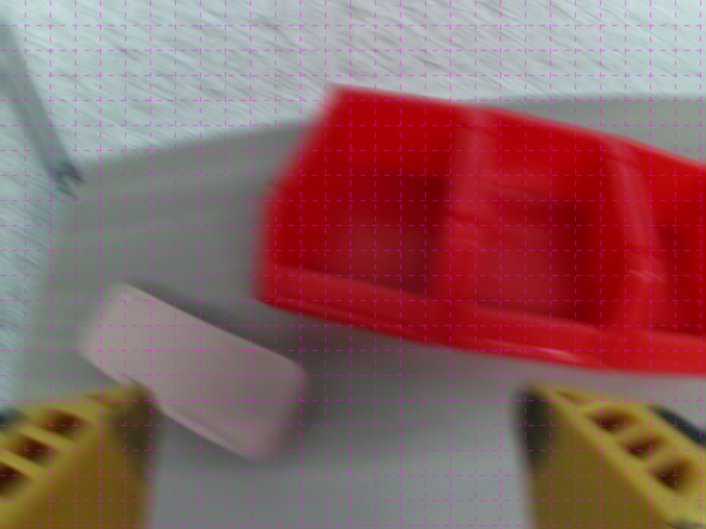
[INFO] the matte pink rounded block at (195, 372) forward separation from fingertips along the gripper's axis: 11 cm
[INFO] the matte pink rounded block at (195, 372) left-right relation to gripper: Left
